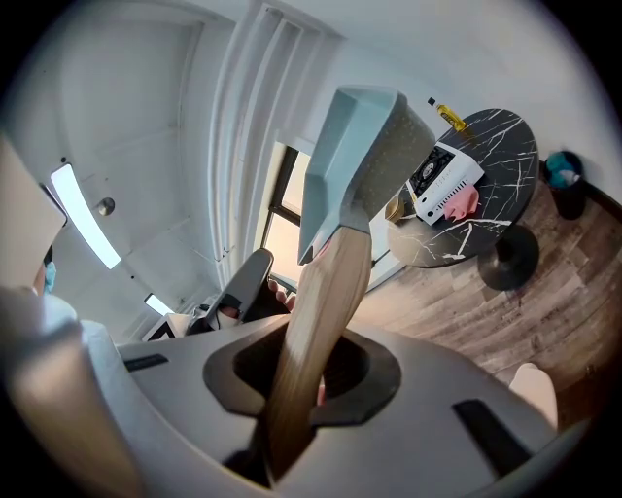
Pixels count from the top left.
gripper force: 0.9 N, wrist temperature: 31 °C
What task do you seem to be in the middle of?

Moving a wooden-handled tool

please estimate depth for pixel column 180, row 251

2545 millimetres

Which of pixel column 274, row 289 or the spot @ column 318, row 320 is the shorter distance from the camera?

the spot @ column 318, row 320

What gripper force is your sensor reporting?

0.9 N

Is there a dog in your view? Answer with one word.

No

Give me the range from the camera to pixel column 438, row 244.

381 millimetres

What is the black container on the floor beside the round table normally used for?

Holding trash

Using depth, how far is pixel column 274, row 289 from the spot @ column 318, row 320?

136 millimetres

